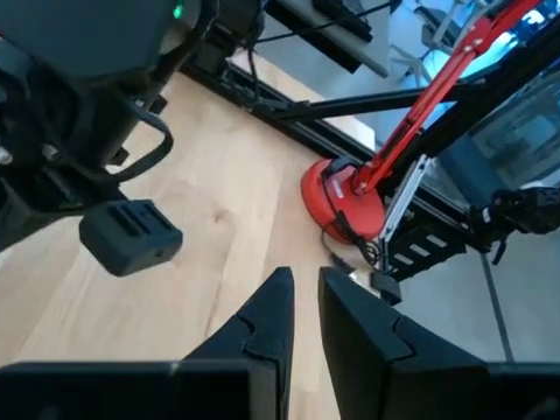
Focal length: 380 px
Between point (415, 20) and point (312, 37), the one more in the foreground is point (312, 37).
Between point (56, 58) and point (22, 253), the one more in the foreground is point (56, 58).
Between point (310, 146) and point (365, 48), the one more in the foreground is point (310, 146).
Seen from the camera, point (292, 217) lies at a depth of 532 millimeters.
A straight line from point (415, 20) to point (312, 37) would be 3138 millimeters long.
